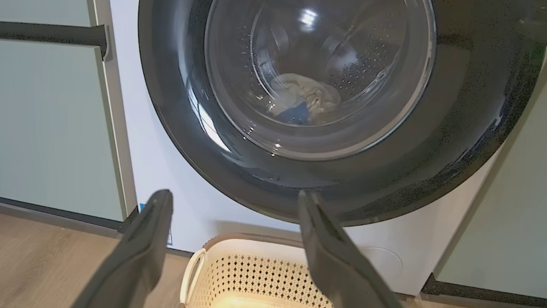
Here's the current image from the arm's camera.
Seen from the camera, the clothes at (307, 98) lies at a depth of 506 mm.
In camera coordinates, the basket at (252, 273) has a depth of 632 mm.
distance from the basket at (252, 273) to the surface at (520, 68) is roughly 518 mm
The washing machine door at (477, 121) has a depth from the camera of 422 mm.
